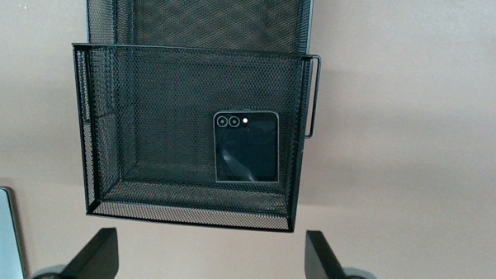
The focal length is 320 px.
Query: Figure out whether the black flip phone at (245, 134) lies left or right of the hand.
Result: right
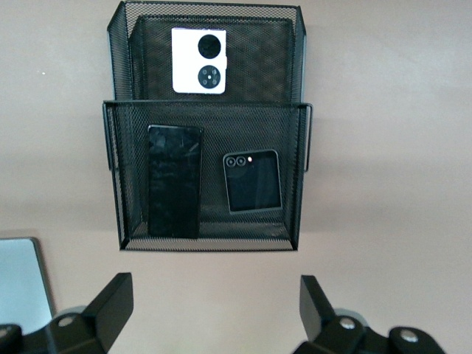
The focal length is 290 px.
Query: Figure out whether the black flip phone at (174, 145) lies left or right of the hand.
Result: left
